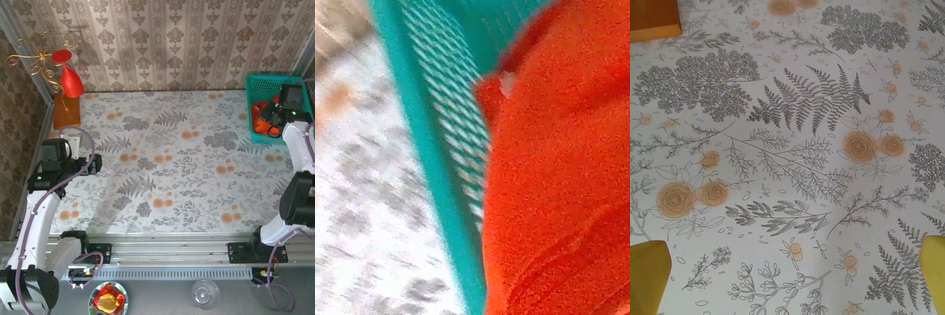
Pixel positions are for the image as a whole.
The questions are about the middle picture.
* **viewer distance to the spot at (373, 33):** 44.5 cm
* **the spot at (413, 168) depth (from camera):** 36.4 cm
* **the teal basket located at (414, 83) camera depth:** 25.5 cm
* **nearer the camera, the spot at (473, 71) or the spot at (322, 176):** the spot at (473, 71)
* **distance from the spot at (464, 64) to the teal basket located at (414, 83):** 8.5 cm
* **camera range to the spot at (318, 141):** 41.2 cm
* **the spot at (464, 64) range from camera:** 33.3 cm
